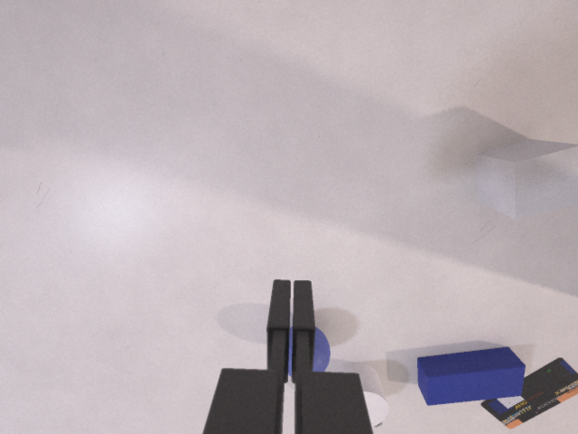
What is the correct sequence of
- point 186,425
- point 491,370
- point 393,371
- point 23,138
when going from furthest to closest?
point 186,425
point 393,371
point 491,370
point 23,138

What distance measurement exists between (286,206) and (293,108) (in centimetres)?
6.9

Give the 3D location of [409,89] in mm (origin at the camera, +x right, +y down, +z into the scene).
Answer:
(77, -82, 176)

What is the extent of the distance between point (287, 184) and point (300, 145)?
2.9 centimetres

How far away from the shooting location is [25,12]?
0.544 feet

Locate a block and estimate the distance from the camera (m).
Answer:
(470, 376), 0.233 m

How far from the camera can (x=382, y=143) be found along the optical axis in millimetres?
188

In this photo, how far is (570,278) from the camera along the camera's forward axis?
22.2cm

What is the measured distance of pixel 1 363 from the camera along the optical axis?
0.268 m

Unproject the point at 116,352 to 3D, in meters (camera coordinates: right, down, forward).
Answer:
(-0.163, 0.127, 0.260)

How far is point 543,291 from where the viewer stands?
8.94 inches

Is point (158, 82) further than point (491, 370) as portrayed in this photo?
No

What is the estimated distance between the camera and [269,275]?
227mm

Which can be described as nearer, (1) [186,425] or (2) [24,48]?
(2) [24,48]

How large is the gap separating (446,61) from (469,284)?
0.169 m

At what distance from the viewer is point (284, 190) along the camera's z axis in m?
0.201

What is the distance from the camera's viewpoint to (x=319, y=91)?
0.583 ft

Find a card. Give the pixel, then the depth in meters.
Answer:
(536, 394), 0.267 meters

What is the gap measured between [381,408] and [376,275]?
11.8 centimetres
